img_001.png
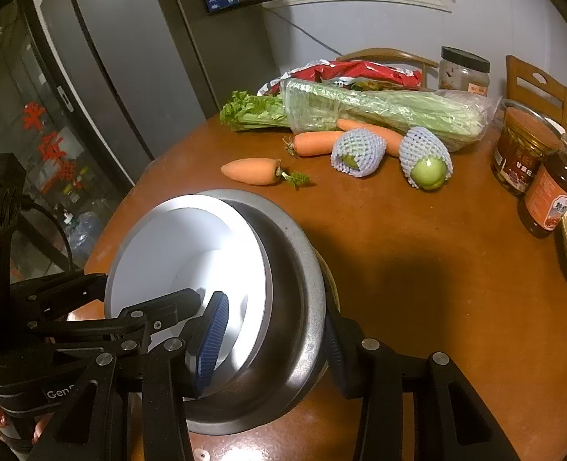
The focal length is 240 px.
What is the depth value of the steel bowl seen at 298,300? That's 4.2 in.
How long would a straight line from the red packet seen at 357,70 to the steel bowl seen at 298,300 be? About 13.2 in.
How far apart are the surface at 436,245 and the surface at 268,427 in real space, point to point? 8.4 in
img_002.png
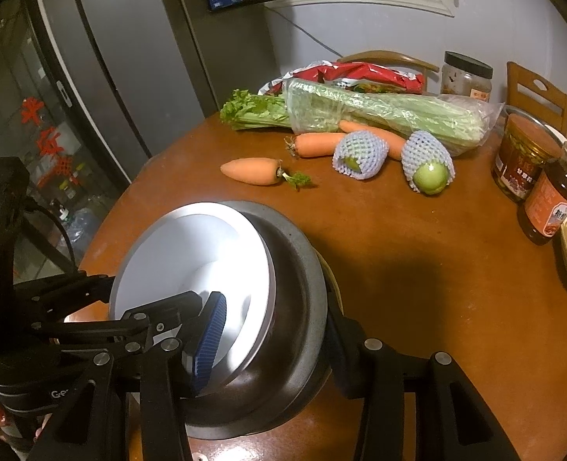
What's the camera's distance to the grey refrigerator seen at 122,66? It's roughly 24.5 in from the lens.
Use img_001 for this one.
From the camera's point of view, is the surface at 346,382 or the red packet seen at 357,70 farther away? The red packet seen at 357,70, it's more distant.
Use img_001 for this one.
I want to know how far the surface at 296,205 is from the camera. Approximately 10.3 in.
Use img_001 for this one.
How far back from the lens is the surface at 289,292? The surface at 289,292 sits about 4.3 in away.
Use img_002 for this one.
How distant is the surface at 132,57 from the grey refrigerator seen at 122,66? My estimate is 3.5 in.
